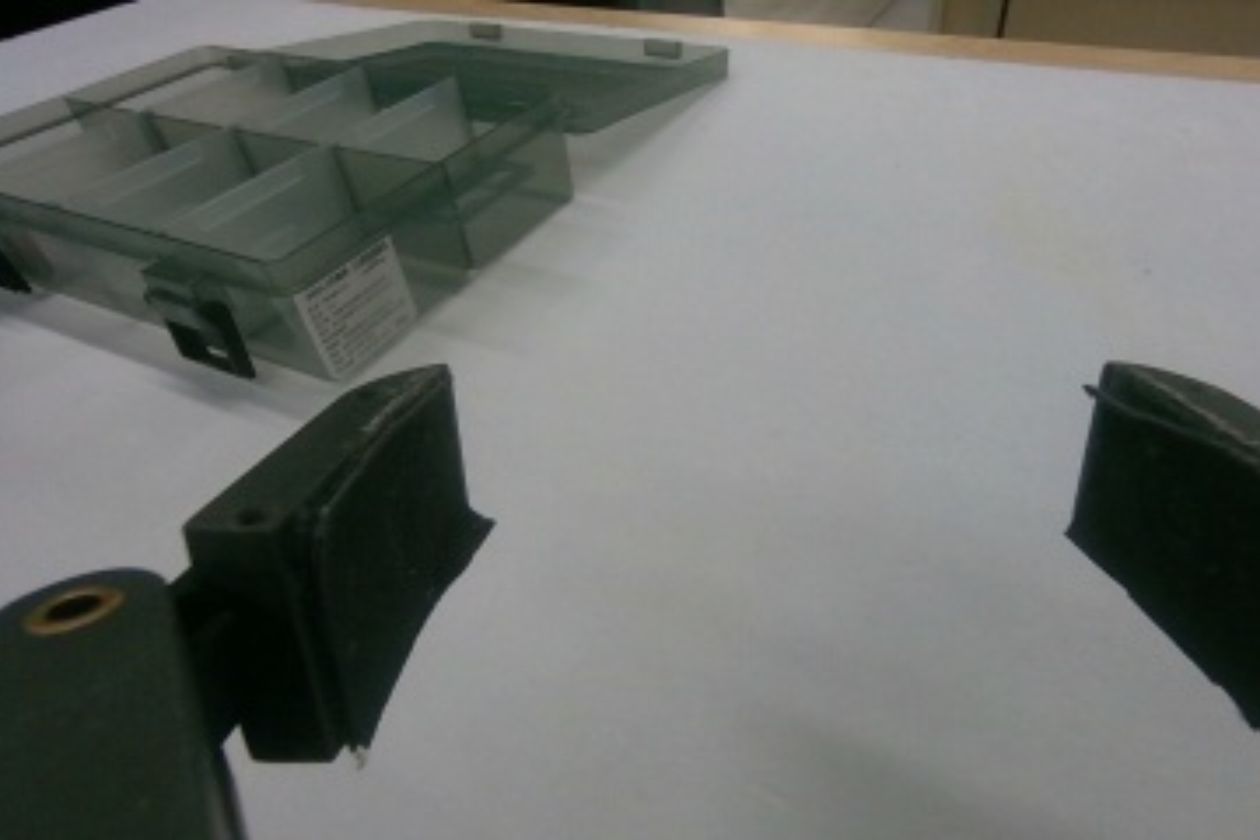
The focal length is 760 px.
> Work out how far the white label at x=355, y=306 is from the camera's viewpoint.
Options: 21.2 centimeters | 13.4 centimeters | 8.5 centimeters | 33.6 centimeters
21.2 centimeters
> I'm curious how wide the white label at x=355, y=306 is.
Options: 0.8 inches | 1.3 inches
1.3 inches
